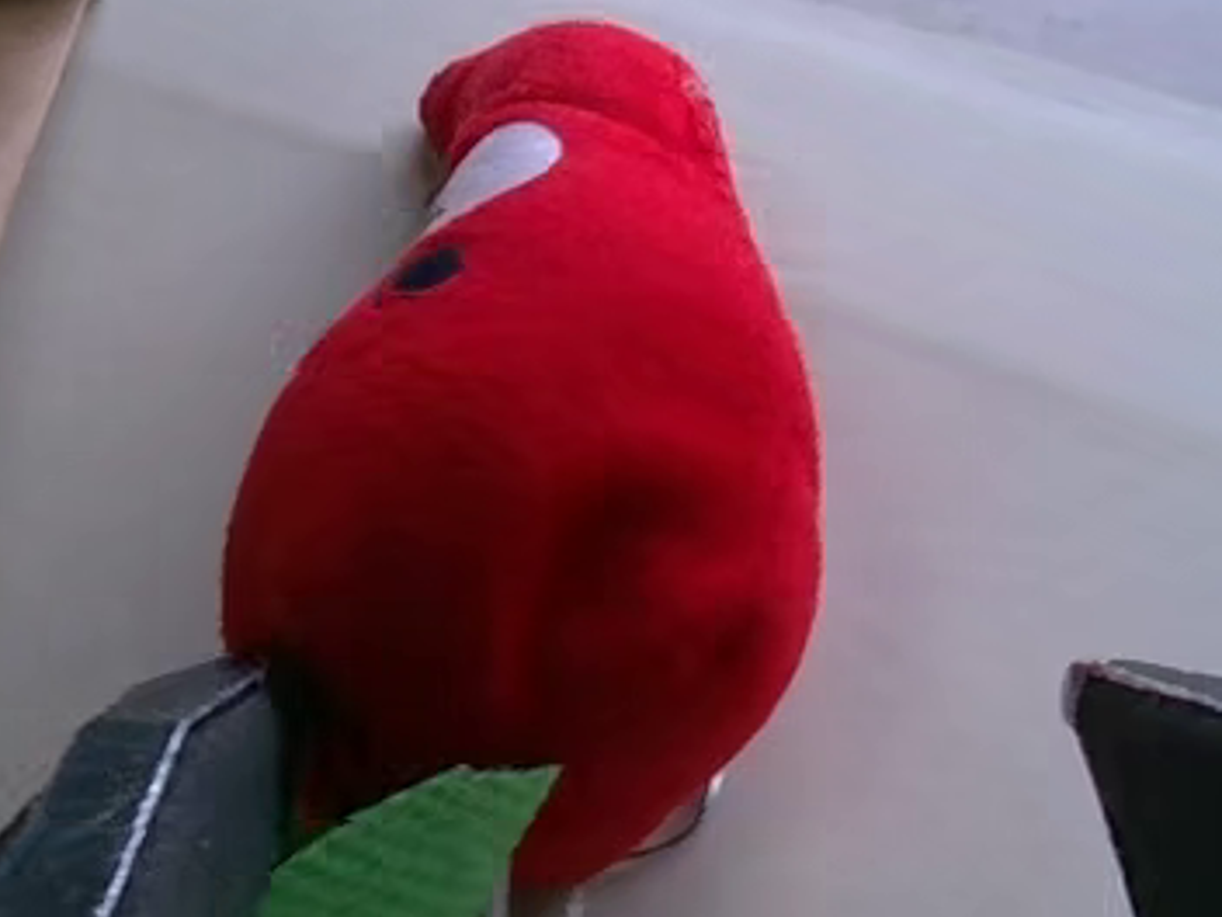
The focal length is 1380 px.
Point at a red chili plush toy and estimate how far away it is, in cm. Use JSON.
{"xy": [522, 540], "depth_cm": 9.3}
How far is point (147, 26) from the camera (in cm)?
17.9
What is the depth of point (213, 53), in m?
0.18
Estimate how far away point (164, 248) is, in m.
0.15
